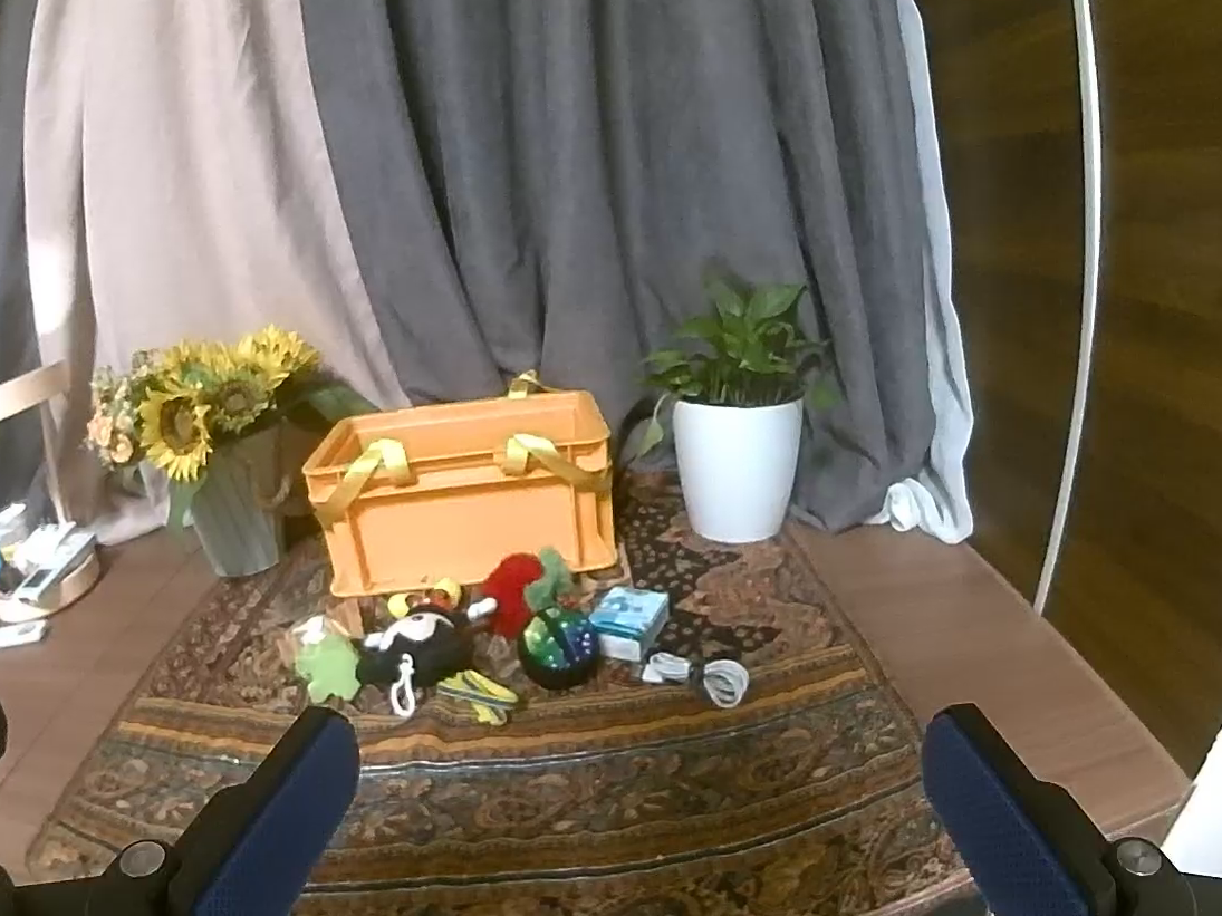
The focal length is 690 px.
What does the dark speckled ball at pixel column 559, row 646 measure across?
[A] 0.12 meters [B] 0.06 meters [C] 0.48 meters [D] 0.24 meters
[B] 0.06 meters

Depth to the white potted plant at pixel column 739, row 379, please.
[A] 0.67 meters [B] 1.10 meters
[A] 0.67 meters

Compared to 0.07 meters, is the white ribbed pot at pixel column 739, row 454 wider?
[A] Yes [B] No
[A] Yes

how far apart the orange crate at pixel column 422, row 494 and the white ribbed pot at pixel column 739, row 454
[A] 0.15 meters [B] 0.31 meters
[B] 0.31 meters

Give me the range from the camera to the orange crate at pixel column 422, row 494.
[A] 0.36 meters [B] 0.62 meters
[B] 0.62 meters

